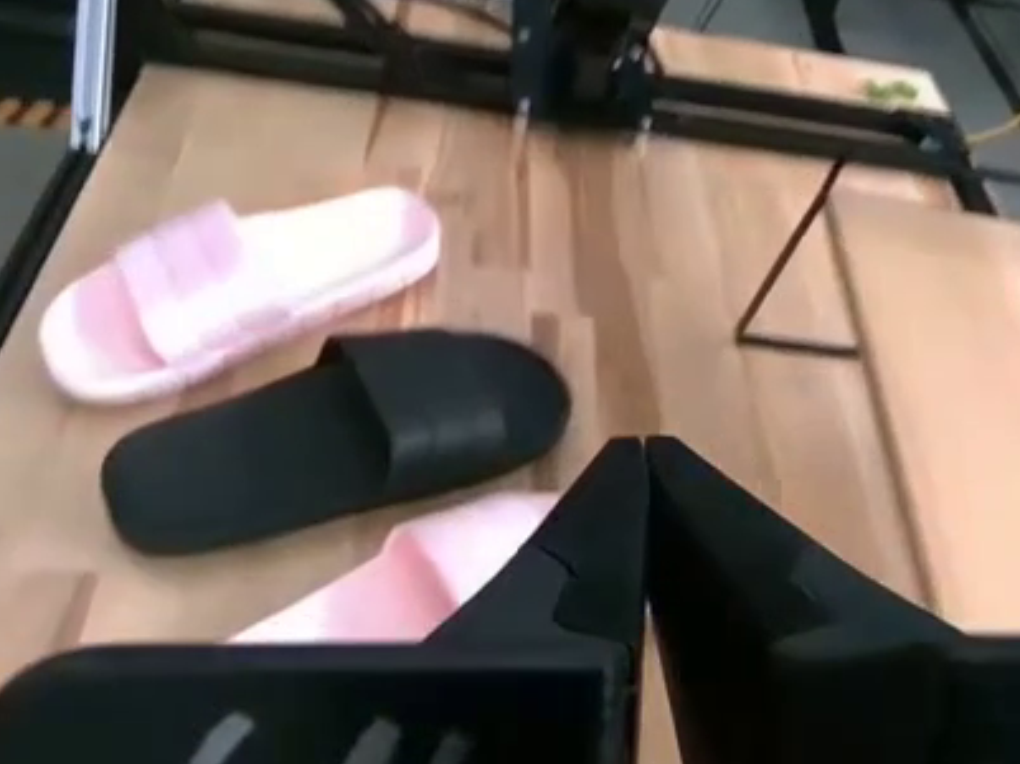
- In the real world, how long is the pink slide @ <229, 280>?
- 25 cm
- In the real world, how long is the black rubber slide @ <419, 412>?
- 25 cm
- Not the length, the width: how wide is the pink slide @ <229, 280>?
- 9 cm
